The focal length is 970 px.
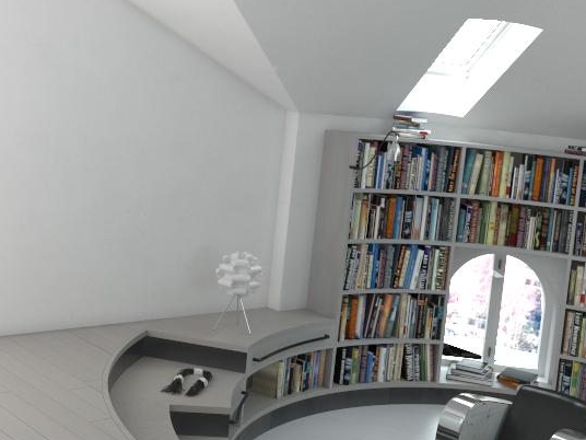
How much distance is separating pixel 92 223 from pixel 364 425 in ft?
8.01

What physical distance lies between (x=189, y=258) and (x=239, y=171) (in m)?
0.72

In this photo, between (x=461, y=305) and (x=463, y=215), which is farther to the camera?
(x=461, y=305)

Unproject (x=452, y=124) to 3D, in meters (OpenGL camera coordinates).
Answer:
(1.27, 0.76, -7.66)

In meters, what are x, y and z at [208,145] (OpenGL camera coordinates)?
(-0.58, 0.52, -6.70)

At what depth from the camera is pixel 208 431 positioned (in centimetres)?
561

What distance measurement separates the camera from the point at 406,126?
729cm

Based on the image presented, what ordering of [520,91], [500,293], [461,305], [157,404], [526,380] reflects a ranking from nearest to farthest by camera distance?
1. [157,404]
2. [520,91]
3. [526,380]
4. [500,293]
5. [461,305]

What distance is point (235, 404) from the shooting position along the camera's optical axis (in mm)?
6074

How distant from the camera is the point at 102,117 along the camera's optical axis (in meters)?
6.12

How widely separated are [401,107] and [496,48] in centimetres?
85

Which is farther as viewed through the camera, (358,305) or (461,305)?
(461,305)

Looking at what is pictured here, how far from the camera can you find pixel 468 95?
748 cm

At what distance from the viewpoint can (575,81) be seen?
22.8 feet

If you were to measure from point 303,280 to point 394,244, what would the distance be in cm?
76

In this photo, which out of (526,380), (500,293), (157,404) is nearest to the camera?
(157,404)

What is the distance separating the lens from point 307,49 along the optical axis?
6089 mm

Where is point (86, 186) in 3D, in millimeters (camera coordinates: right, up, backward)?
(-1292, 213, -6143)

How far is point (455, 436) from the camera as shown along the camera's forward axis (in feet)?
18.3

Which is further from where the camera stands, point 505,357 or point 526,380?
point 505,357

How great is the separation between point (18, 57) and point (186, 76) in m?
1.20

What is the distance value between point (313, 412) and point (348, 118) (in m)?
2.18

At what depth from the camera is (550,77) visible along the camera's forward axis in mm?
6949
